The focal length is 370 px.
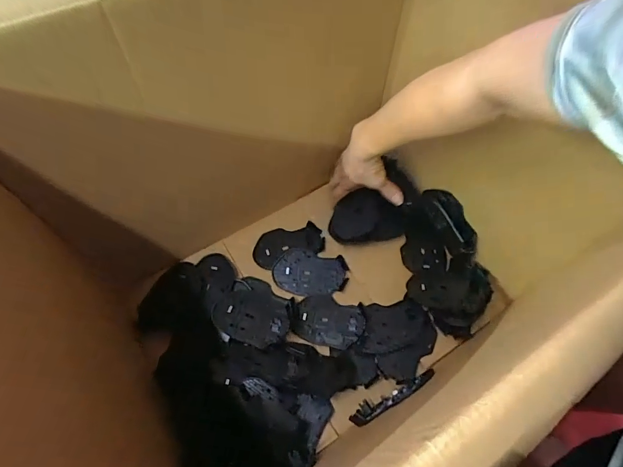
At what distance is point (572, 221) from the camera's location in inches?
16.21

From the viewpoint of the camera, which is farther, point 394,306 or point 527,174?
point 394,306

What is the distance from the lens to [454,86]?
33.0 cm

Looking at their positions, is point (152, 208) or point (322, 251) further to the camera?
point (322, 251)

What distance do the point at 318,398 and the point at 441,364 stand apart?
177 mm

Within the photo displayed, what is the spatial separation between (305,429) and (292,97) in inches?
20.03

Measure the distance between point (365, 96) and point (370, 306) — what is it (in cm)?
34.3

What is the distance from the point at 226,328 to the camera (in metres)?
0.53

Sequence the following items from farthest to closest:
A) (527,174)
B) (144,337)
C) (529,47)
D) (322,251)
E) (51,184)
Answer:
1. (322,251)
2. (144,337)
3. (527,174)
4. (51,184)
5. (529,47)

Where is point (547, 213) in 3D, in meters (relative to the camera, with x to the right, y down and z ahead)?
(0.277, -0.023, 0.440)

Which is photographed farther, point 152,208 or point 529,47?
point 152,208

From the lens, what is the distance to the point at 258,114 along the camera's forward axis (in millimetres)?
676

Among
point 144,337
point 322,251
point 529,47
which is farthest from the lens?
point 322,251

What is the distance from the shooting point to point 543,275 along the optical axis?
1.550 feet

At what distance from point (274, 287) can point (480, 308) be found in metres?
0.30

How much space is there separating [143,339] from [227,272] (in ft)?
0.49

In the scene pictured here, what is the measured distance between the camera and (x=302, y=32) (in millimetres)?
506

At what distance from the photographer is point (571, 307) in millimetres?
440

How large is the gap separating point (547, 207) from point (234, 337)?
0.43 meters

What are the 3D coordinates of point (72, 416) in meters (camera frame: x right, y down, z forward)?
(-0.270, 0.207, 0.423)

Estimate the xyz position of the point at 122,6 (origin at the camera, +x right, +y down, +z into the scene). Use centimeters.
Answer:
(-15.0, -18.0, 29.6)

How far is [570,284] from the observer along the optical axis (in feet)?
1.44

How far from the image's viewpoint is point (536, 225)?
18.16 inches
